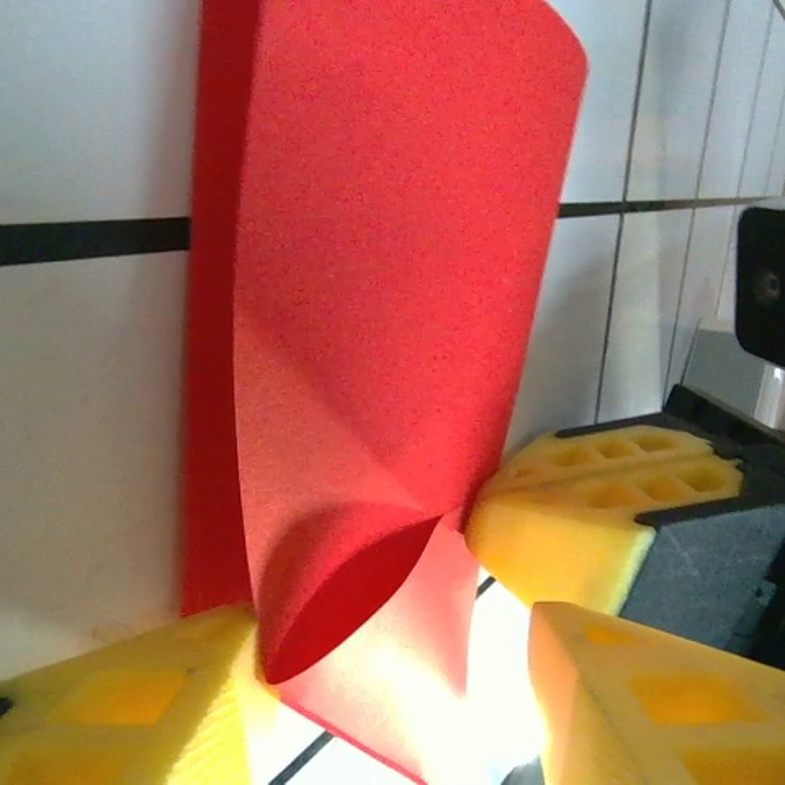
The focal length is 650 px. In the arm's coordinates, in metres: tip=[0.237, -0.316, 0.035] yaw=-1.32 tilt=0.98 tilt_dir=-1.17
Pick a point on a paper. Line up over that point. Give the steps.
Paper: pixel (380, 246)
Where the gripper would land: (294, 582)
Gap right in the picture ≈ 0.023 m
Gap up in the picture ≈ 0.052 m
Picture right, in the arm's axes = (cos(yaw), sin(yaw)) = (cos(-1.32), sin(-1.32)) = (0.248, -0.969)
Picture up, in the arm's axes = (-sin(yaw), cos(yaw)) = (0.969, 0.248)
Move = gap right × picture right + gap up × picture up = 0.023 × (0.248, -0.969) + 0.052 × (0.969, 0.248) = (0.056, -0.009) m
Target = tip + move = (0.237, -0.316) + (0.056, -0.009) = (0.293, -0.325) m
Distance to move = √(0.056² + (-0.009)²) = 0.057 m
Lined up before moving (within 0.02 m)? 0.057 ≥ 0.02, so no
